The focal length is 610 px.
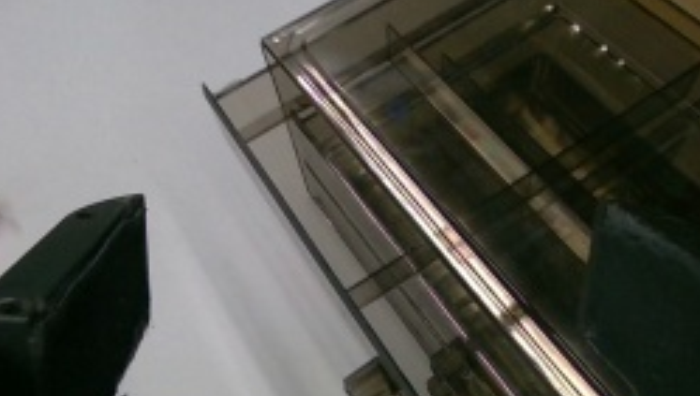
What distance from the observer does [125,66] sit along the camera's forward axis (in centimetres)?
33.3

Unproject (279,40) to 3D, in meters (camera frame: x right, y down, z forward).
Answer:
(-0.022, -0.048, 0.186)

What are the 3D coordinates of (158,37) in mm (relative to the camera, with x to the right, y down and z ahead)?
(-109, -91, 339)

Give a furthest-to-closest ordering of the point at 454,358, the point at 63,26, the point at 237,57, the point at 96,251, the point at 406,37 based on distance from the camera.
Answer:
the point at 63,26 > the point at 237,57 > the point at 406,37 > the point at 454,358 > the point at 96,251

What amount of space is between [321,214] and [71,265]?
20.3 cm

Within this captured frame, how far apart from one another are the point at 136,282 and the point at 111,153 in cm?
23.6

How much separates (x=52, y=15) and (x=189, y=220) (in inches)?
7.22

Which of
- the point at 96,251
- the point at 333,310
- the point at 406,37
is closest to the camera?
the point at 96,251

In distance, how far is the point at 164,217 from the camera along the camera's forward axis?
282 mm

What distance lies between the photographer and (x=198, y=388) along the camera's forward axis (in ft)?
0.796

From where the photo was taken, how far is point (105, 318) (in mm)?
79

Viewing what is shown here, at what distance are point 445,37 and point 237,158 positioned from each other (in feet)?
0.390

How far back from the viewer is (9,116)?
0.326 metres

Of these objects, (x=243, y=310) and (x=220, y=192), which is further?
(x=220, y=192)

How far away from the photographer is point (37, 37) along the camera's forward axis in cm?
35.3

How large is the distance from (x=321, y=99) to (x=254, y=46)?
0.167m

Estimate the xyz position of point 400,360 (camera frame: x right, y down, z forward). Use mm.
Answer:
(19, 63, 239)

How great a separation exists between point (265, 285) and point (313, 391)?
4.9cm

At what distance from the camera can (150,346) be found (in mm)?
253

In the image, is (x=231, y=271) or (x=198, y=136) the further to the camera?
(x=198, y=136)

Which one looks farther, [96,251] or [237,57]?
[237,57]

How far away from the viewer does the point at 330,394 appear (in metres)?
0.236

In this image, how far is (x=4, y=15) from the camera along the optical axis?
1.203ft
